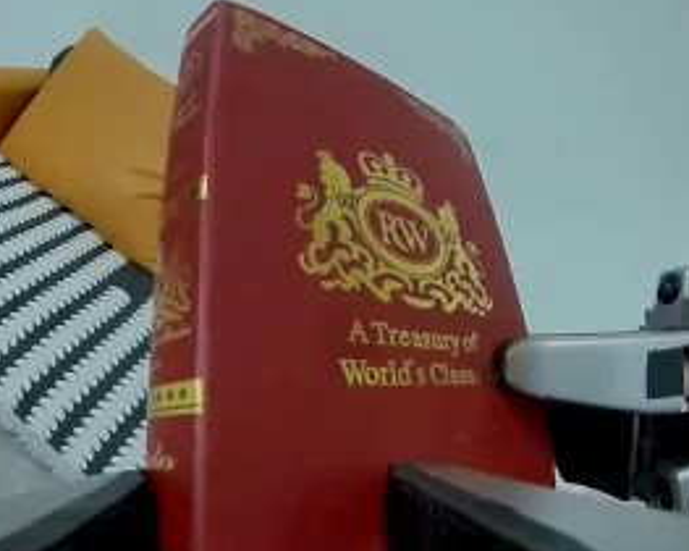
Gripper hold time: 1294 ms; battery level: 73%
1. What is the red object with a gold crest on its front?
It looks like a hardcover book.
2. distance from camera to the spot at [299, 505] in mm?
~81 mm
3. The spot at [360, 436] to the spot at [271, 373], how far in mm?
~28 mm
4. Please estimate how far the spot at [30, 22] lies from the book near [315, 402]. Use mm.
~1285 mm
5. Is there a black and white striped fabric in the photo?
Yes, there is a black and white striped fabric on the left.
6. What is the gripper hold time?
The gripper hold time is 1294 ms.
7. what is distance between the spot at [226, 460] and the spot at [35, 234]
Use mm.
~717 mm
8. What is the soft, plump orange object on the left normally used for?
Resting or leaning on
